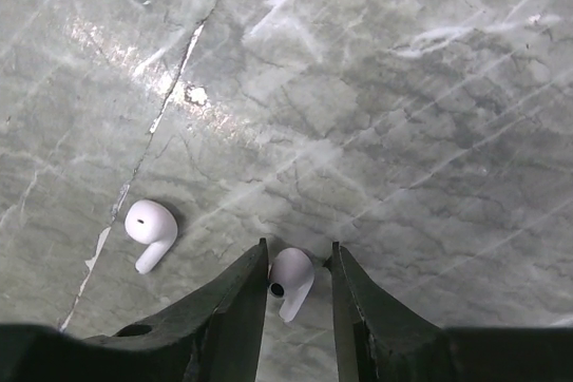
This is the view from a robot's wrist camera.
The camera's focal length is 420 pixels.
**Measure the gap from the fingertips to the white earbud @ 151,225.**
Approx. 52 mm

